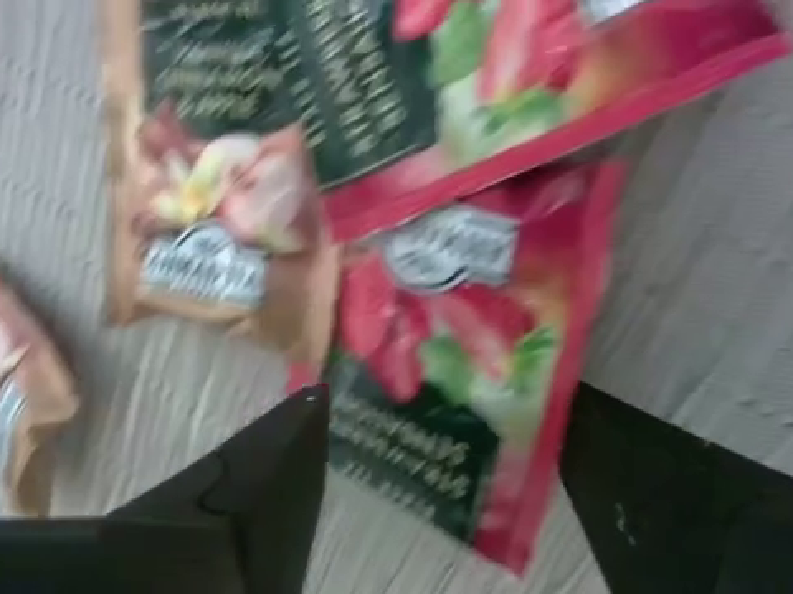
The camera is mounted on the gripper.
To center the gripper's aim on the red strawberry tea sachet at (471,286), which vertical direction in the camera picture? up
